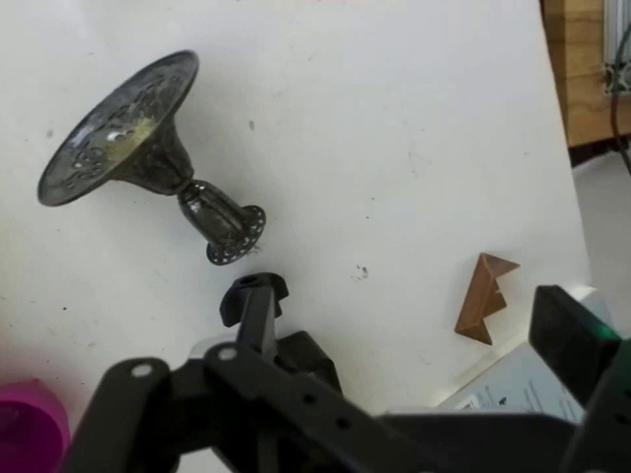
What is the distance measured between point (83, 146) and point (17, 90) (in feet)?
0.19

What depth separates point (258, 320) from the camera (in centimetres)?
13.1

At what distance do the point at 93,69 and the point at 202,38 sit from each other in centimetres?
6.0

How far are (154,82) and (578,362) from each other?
0.20 meters

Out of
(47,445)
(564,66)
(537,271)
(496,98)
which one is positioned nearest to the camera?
(47,445)

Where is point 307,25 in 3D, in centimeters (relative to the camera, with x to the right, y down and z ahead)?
(-0.4, -12.3, 28.2)

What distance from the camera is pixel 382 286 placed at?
1.088 ft

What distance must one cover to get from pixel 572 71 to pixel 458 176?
0.30 metres

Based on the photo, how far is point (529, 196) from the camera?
0.36 meters

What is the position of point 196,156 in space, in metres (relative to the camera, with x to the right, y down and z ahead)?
(-0.068, -0.046, 0.276)

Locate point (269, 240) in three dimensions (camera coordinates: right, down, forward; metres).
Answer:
(-0.028, 0.002, 0.299)

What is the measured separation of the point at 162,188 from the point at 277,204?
8.0cm

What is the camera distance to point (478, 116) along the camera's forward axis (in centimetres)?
32.9

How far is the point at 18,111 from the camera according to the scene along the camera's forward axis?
0.24 metres

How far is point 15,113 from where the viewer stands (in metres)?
0.24

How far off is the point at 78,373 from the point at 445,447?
25.5cm

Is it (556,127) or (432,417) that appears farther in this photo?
(556,127)

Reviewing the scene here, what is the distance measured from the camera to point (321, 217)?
12.10 inches

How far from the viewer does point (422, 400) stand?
362 mm

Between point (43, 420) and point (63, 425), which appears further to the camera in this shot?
point (43, 420)

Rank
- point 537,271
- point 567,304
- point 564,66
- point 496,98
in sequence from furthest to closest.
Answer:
point 564,66, point 537,271, point 496,98, point 567,304

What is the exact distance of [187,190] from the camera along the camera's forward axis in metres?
0.24

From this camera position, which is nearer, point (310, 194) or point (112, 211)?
point (112, 211)
